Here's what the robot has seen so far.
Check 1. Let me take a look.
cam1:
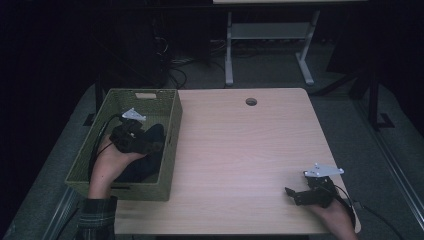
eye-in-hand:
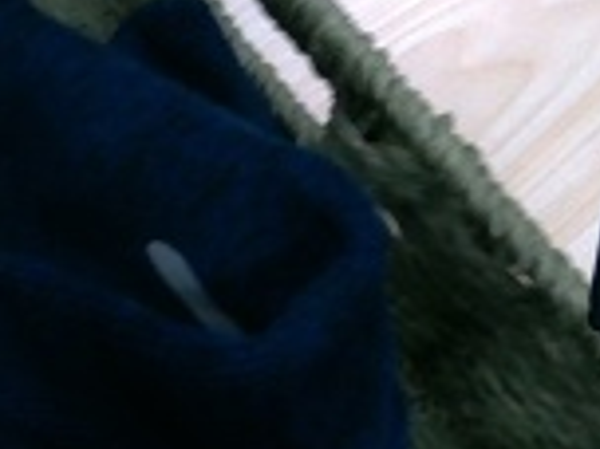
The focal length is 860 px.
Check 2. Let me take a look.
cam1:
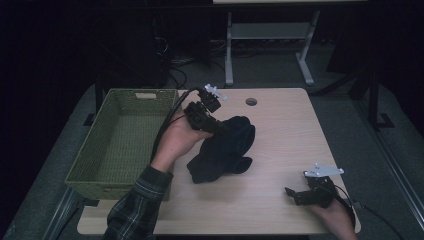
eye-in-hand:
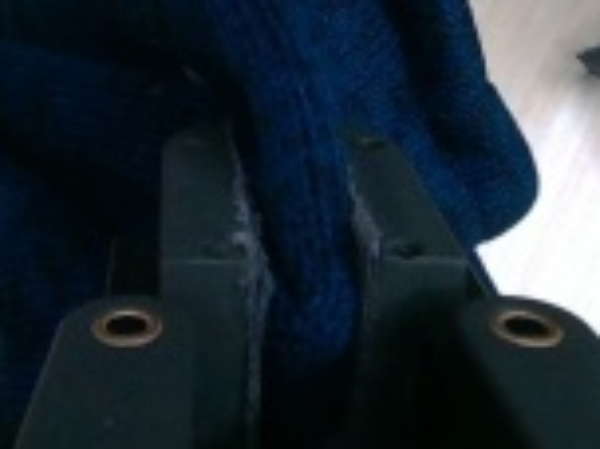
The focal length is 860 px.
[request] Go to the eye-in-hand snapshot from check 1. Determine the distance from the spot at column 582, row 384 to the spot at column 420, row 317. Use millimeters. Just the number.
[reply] 54
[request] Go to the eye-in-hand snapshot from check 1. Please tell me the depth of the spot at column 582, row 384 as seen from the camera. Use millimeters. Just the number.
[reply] 146
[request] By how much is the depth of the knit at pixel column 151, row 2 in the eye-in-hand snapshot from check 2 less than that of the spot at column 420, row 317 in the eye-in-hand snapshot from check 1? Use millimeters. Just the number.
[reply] 102
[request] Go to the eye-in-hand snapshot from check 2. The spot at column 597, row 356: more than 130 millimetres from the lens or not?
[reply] No.
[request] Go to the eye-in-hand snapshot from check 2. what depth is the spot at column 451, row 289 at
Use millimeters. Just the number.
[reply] 83
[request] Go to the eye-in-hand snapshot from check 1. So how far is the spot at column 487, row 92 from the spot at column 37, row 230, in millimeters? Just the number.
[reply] 144
